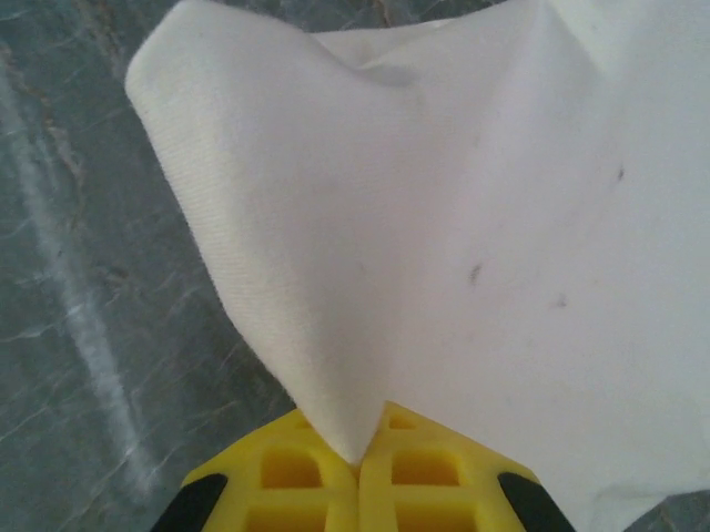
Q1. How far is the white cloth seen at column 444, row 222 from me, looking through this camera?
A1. 140 millimeters

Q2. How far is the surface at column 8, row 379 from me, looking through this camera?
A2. 119 millimeters

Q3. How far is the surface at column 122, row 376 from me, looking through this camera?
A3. 126 millimeters

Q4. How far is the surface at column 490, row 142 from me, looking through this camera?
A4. 142 millimeters

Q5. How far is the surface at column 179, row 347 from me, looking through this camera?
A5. 129 millimeters

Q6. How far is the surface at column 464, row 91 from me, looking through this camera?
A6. 138 millimeters

